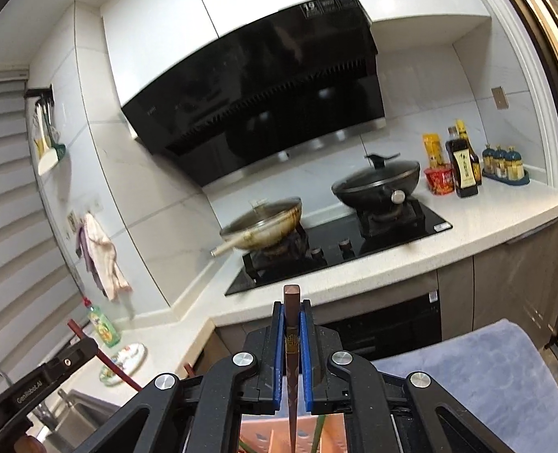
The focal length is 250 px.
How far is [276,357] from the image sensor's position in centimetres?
8.0

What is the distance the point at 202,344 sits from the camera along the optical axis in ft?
2.110

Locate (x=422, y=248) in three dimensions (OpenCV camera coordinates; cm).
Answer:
(38.0, 5.2, 59.0)

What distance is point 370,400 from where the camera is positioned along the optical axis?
5.3 cm

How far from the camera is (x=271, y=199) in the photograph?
1193mm

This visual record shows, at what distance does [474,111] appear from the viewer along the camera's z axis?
85.3 centimetres

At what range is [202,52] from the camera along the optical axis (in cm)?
63.8

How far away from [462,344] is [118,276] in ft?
3.259

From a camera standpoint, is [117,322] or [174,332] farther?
[117,322]

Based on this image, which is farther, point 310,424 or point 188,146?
point 188,146

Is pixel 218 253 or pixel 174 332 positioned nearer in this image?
pixel 218 253

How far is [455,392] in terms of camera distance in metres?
0.250

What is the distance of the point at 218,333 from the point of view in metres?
0.743

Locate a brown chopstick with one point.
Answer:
(291,365)

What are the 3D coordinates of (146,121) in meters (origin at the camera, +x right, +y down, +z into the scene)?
(-0.492, -0.398, 0.789)

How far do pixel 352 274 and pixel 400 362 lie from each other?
0.285 m

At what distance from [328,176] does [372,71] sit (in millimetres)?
515

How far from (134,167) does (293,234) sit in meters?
0.657

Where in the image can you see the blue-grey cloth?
(475, 377)
